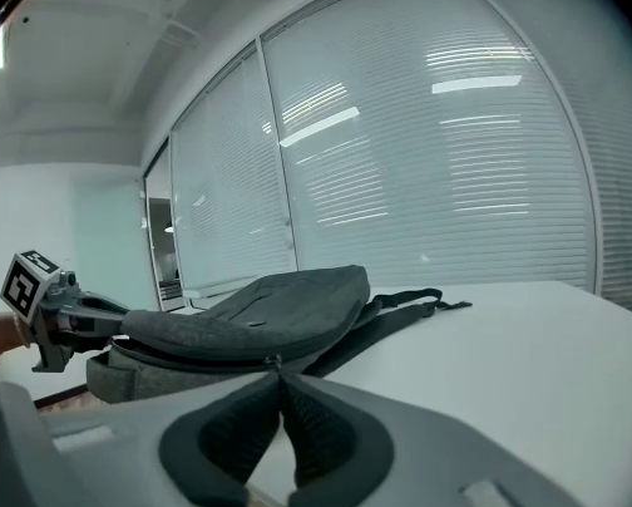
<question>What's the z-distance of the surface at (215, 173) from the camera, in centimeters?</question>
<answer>102.2</answer>
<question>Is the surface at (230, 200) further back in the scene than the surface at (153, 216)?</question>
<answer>No</answer>
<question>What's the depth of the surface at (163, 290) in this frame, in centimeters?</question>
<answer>183.3</answer>
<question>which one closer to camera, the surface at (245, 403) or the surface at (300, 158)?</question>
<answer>surface at (245, 403)</answer>
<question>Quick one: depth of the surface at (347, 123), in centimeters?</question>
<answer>65.1</answer>
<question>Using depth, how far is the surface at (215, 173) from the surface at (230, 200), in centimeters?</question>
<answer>25.0</answer>
